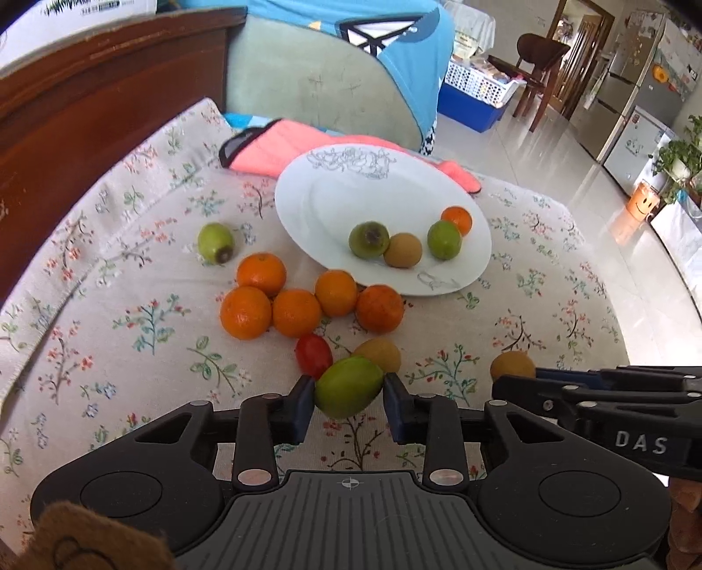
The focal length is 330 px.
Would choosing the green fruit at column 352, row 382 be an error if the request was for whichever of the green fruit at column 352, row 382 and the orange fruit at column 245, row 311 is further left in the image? Yes
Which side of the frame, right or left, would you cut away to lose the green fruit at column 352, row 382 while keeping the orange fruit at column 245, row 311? Right
